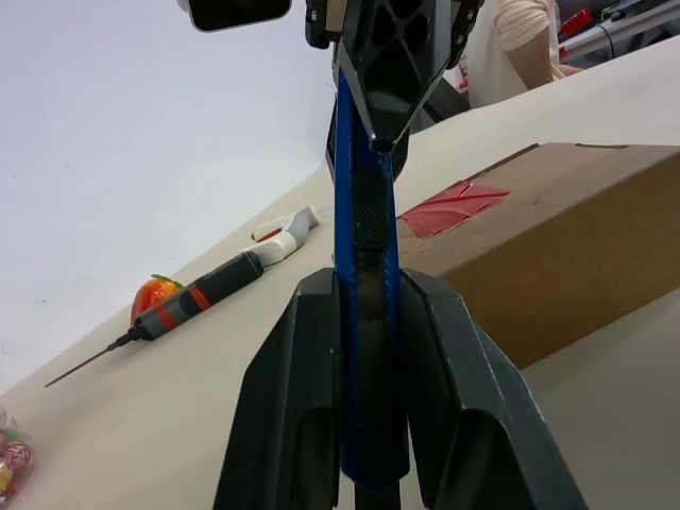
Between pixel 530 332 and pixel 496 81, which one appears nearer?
pixel 530 332

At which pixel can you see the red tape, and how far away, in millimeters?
(452, 205), 222 millimeters

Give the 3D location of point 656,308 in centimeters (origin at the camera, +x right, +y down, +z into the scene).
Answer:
(12.8, 2.1, 16.5)

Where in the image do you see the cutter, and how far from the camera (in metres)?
[366, 192], 0.097 metres

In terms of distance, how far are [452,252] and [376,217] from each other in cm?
8.1

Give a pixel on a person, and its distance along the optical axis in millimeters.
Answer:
[520,43], 925 millimeters

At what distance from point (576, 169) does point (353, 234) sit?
0.140 m

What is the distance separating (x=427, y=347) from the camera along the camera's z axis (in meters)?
0.067

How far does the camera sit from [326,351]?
6.5cm

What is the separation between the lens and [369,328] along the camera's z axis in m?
0.081

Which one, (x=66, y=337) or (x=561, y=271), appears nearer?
(x=561, y=271)

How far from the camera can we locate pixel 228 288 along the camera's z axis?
0.452 m

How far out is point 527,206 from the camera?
0.561 feet

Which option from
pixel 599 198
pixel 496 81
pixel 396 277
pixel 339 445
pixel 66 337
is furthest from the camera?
pixel 496 81

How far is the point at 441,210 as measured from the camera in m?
0.221

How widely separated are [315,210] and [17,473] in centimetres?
37.6

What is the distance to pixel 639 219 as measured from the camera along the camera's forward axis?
0.513 feet

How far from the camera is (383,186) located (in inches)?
3.86

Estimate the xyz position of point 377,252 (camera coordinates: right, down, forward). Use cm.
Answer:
(0.8, -0.1, 9.0)

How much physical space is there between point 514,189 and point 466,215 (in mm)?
26
